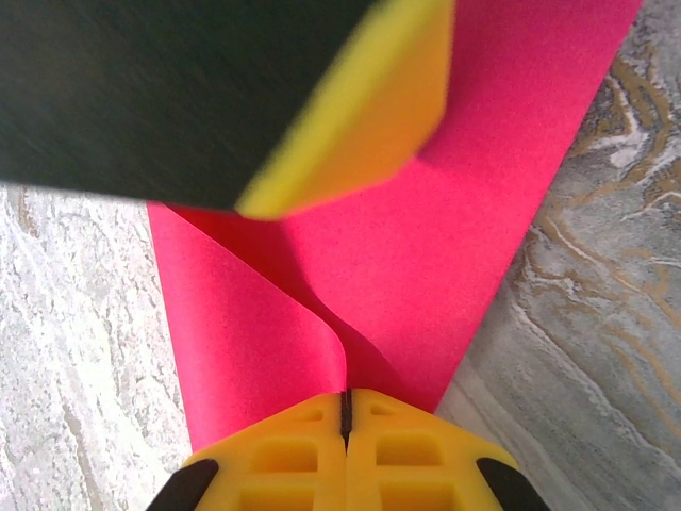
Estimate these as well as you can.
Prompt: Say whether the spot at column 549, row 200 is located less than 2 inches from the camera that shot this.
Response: nope

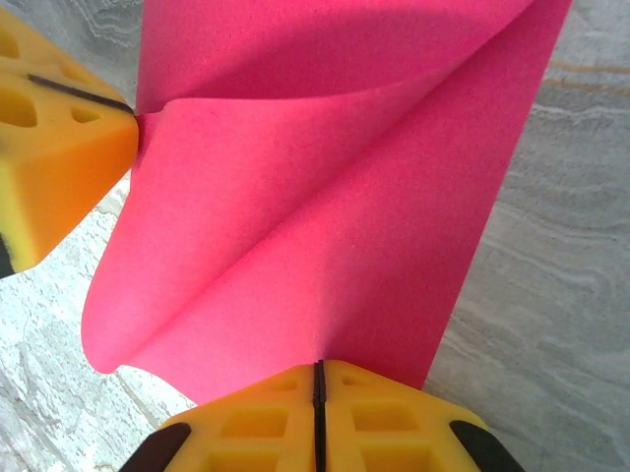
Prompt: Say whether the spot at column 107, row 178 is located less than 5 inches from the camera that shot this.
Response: yep

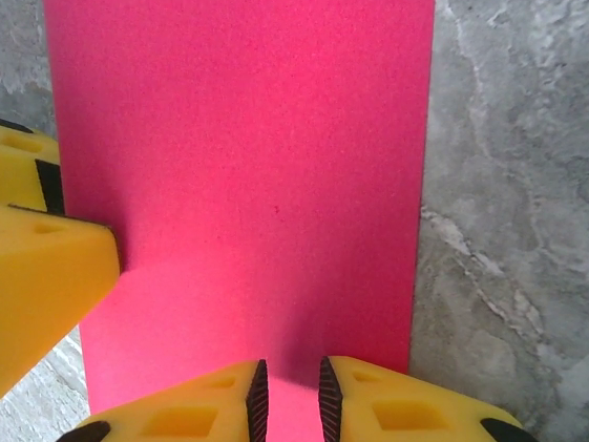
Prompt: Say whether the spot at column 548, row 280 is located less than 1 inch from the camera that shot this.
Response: nope

